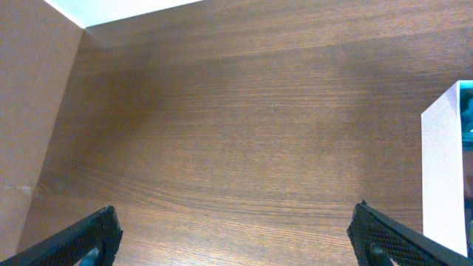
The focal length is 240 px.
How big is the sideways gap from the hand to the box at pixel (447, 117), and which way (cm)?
20.7 cm right
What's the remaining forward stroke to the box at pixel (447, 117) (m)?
approximately 0.147 m
